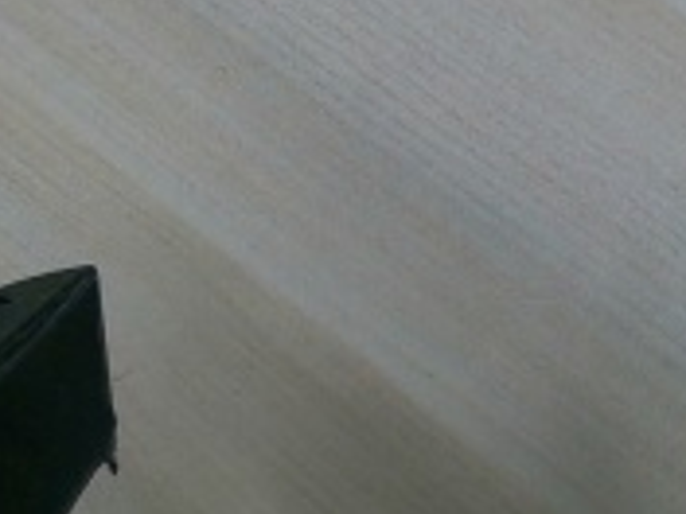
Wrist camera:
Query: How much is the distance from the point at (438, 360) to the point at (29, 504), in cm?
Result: They're about 6.8 cm apart.
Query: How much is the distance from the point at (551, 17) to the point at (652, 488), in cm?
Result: They're about 7.8 cm apart.
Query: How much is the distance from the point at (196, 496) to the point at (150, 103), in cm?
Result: They're about 6.2 cm apart.
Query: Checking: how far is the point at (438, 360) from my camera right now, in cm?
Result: The depth is 13.0 cm.
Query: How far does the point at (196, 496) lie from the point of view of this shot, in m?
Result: Roughly 0.127 m.
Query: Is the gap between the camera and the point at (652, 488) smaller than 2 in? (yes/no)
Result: no
